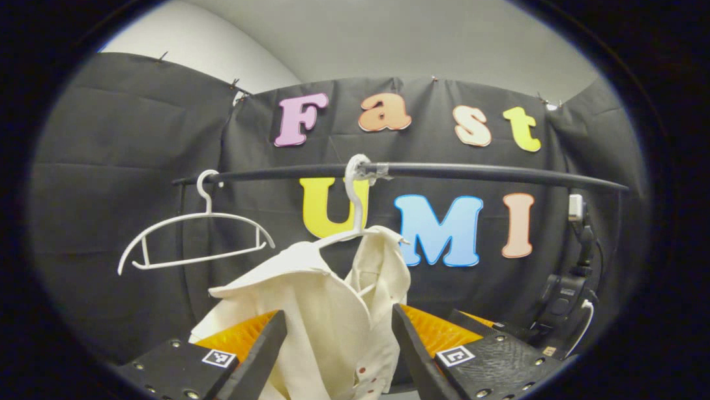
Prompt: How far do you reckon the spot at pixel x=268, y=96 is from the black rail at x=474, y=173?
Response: 134.1 centimetres

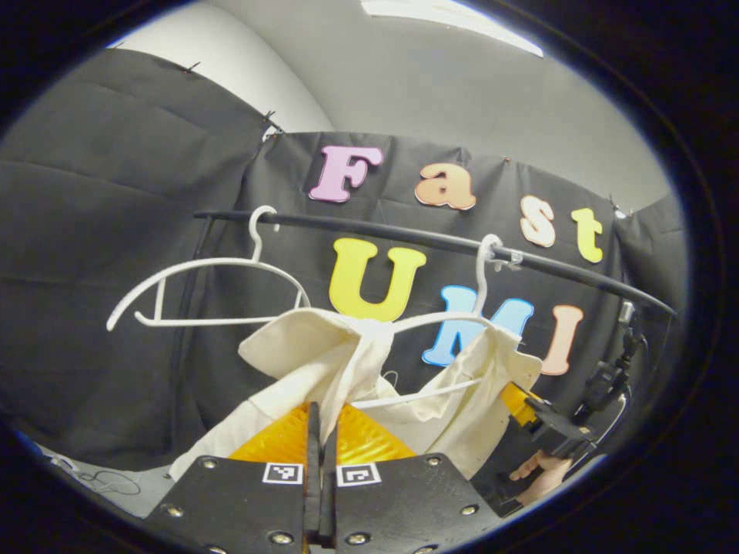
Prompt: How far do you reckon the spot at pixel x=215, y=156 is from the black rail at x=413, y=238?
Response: 108.8 centimetres

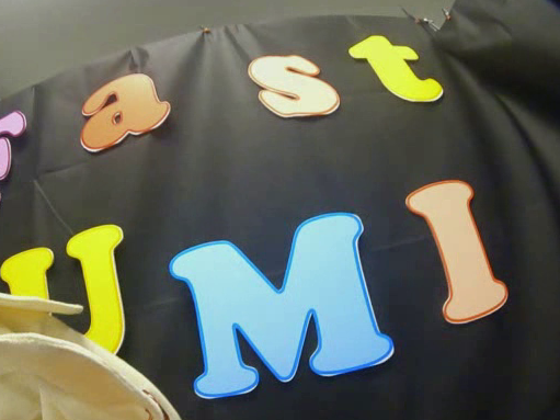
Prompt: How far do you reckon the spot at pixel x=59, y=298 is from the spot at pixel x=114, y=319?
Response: 13.2 centimetres

